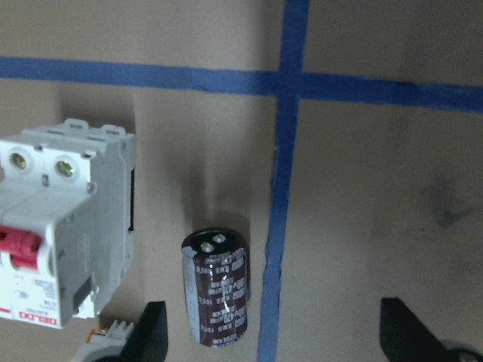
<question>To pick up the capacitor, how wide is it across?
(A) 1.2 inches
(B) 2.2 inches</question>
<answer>A</answer>
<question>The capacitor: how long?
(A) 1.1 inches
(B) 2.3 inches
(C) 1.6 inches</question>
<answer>B</answer>
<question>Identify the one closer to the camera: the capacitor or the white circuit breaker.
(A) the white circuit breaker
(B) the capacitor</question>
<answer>A</answer>
